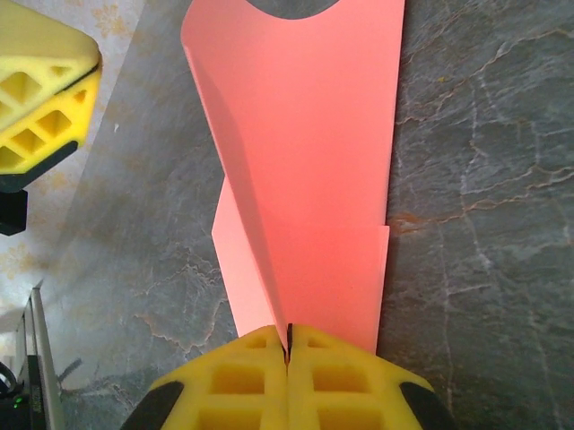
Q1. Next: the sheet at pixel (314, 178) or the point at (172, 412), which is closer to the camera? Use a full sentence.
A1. Depth-wise, of the sheet at pixel (314, 178) and the point at (172, 412), the nearer is the point at (172, 412).

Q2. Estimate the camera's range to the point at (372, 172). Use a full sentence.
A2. Measured from the camera, the point at (372, 172) is 10.4 cm away.

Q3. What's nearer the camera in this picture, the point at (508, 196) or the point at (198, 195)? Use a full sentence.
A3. Depth-wise, of the point at (508, 196) and the point at (198, 195), the nearer is the point at (508, 196).

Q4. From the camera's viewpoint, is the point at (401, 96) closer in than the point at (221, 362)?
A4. no

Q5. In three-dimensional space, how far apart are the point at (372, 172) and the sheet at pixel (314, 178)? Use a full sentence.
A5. The point at (372, 172) and the sheet at pixel (314, 178) are 2.0 cm apart.

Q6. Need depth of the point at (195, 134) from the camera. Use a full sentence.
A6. The point at (195, 134) is at a depth of 22.5 cm.

